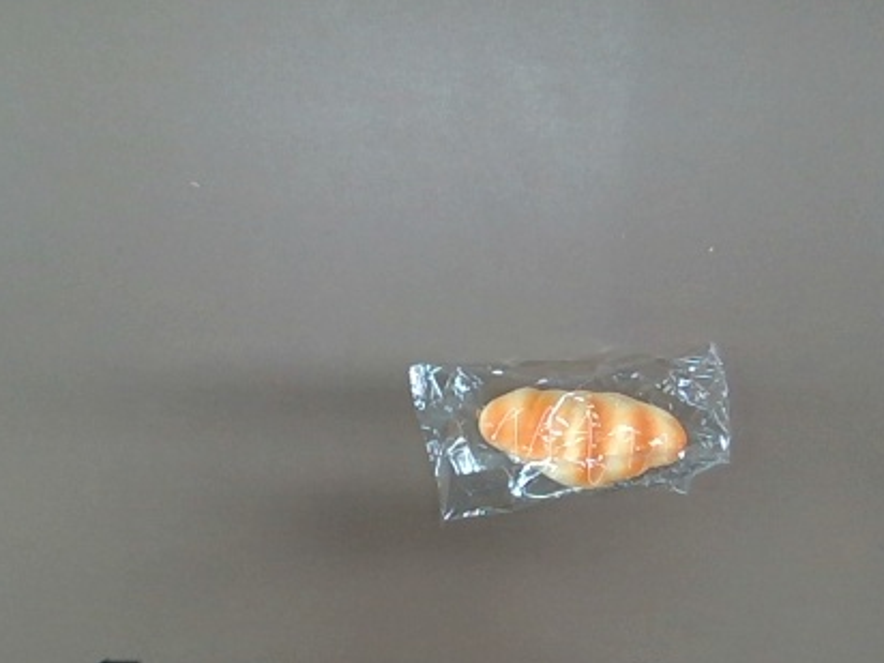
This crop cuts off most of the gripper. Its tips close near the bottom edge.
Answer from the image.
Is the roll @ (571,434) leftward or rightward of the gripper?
right
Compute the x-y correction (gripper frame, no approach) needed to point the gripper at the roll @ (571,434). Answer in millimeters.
right 94 millimeters; down 47 millimeters
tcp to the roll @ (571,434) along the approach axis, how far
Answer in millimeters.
around 353 millimeters
